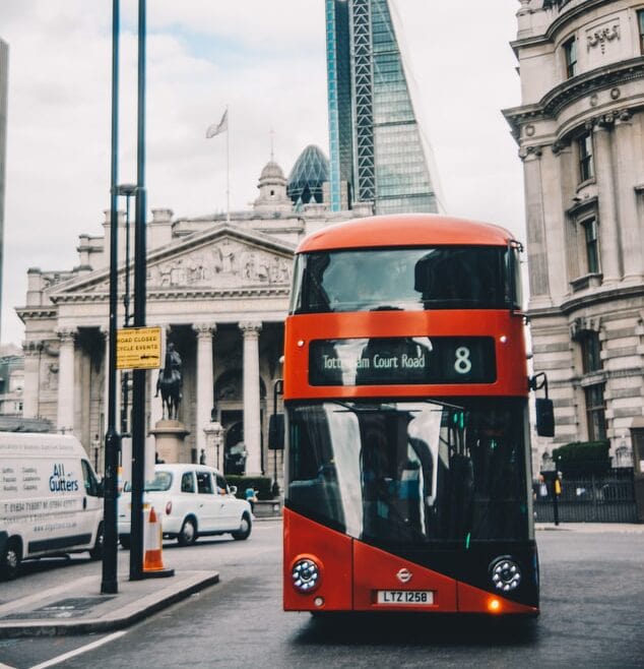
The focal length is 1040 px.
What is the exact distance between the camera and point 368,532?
30.7 feet

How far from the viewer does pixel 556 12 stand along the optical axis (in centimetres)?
3925

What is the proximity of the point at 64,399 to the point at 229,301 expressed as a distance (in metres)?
12.4

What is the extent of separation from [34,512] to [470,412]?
10.6 meters

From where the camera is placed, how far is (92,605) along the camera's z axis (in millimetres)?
11938

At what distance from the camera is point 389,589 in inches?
365

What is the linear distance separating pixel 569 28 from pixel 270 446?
30.8 metres

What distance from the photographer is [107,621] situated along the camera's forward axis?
34.6 feet

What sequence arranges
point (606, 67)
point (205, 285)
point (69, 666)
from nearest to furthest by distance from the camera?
1. point (69, 666)
2. point (606, 67)
3. point (205, 285)

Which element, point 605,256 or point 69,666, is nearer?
point 69,666

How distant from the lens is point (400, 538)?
930cm

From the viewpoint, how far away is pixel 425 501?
9.31 meters

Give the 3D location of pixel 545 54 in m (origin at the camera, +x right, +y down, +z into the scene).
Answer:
(8.44, -10.54, 39.00)

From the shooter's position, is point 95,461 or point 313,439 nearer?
point 313,439

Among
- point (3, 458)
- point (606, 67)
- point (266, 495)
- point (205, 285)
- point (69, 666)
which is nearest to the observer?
point (69, 666)

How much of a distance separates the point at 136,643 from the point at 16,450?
8.37 meters

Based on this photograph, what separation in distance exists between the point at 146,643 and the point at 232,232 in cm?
5820

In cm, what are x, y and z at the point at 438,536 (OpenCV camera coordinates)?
(104, 181, 927)

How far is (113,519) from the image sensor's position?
1346 cm

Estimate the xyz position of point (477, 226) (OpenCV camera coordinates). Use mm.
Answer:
(1584, -1099, 10516)

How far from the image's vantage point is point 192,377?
72.4 meters

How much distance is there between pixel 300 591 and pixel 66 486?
1061 cm

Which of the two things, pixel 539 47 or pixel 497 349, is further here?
pixel 539 47
